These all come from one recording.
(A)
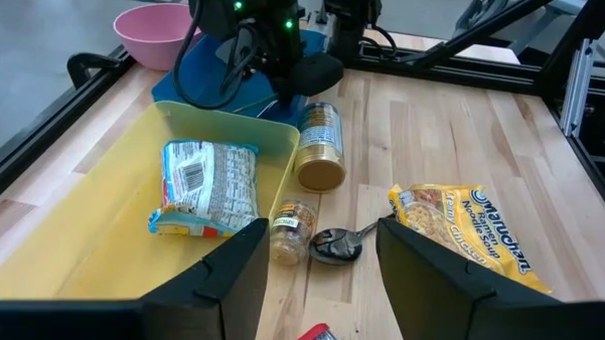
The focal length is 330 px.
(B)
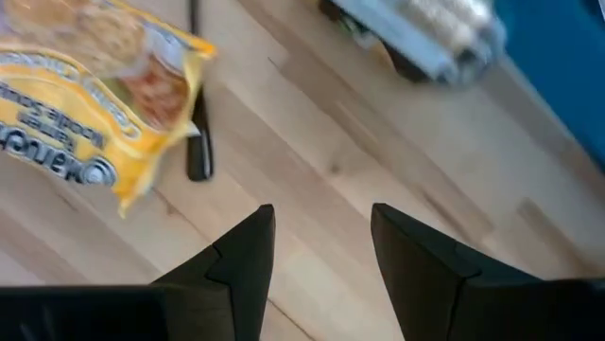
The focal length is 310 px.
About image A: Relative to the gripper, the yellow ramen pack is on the right.
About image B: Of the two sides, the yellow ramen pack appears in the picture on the left.
